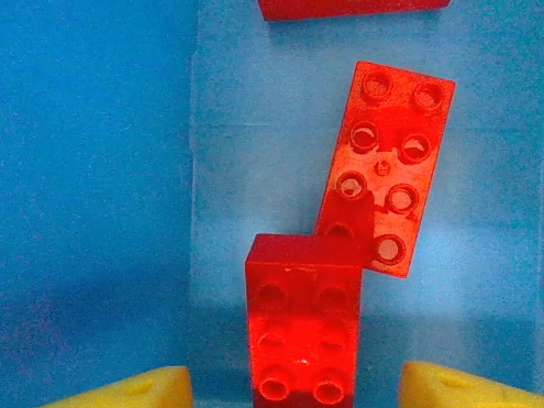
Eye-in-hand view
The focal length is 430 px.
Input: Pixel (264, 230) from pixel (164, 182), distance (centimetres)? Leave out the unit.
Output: 4.1
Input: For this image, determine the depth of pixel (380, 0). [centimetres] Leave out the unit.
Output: 14.4
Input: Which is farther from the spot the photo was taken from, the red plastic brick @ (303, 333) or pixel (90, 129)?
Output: red plastic brick @ (303, 333)
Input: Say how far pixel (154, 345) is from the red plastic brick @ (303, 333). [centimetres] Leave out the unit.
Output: 4.7
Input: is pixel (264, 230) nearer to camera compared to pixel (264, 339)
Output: no
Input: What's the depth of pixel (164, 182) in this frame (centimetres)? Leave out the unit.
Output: 13.8
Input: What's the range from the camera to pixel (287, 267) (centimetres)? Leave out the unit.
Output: 11.5
